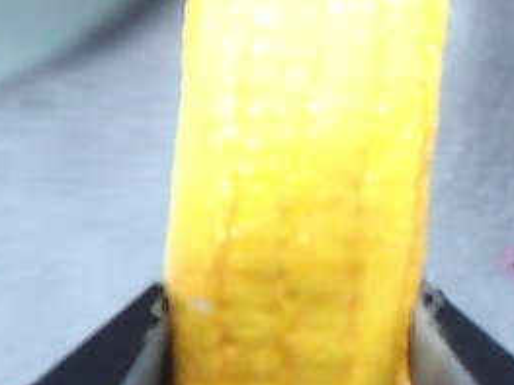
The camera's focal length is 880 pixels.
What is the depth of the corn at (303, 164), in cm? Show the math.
Physical size ≈ 3.3 cm
Opposite edges: (177, 154), (426, 174)
Size in pixels = sqrt((426 - 177)^2 + (174 - 154)^2) = 250 px
Depth = focal length * physical size / size in pixels = 880 * 3.3 / 250 = 11.6 cm
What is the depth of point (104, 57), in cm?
29.0
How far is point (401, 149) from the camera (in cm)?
11.2
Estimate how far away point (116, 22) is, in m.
0.291
